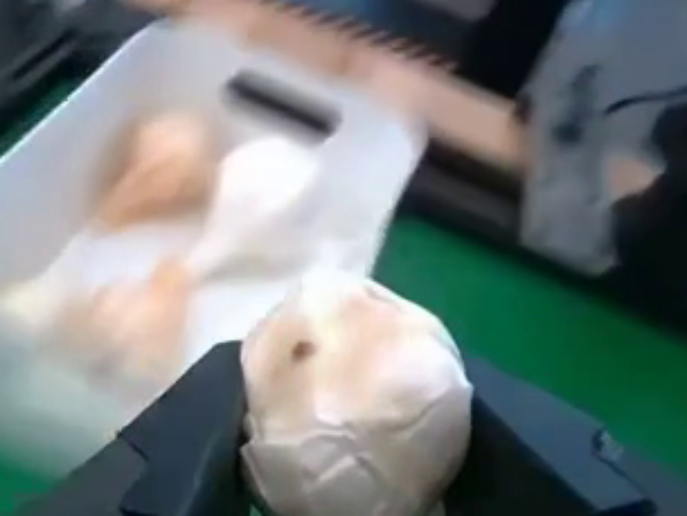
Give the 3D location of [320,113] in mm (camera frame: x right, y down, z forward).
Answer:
(-12, -69, 350)

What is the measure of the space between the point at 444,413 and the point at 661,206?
350mm

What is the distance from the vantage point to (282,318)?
0.321 ft

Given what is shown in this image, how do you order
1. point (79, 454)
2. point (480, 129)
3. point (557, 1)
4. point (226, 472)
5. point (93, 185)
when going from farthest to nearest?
1. point (557, 1)
2. point (480, 129)
3. point (93, 185)
4. point (79, 454)
5. point (226, 472)

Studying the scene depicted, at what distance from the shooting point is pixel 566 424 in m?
0.08

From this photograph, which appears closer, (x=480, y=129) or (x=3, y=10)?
(x=3, y=10)

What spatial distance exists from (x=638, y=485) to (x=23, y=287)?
27.2 centimetres

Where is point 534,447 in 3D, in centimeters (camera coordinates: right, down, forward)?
(1.9, 1.9, 7.4)

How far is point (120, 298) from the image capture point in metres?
0.28

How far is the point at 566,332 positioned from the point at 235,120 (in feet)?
0.67

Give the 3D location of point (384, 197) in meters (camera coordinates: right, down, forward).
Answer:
(0.017, -0.027, 0.327)

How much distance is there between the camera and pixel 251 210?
0.34m

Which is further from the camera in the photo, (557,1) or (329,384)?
(557,1)

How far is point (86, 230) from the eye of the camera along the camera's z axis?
0.33m

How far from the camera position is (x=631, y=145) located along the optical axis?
51.1cm

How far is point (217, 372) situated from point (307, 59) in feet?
1.45

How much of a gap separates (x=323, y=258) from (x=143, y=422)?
0.28 metres

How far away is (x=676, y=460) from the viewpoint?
1.175ft

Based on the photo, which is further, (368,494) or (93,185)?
(93,185)

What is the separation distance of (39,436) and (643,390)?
0.957ft

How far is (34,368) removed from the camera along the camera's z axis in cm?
22.0

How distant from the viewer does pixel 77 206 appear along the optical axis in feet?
1.00

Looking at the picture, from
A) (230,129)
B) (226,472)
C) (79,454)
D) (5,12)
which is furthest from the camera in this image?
(5,12)
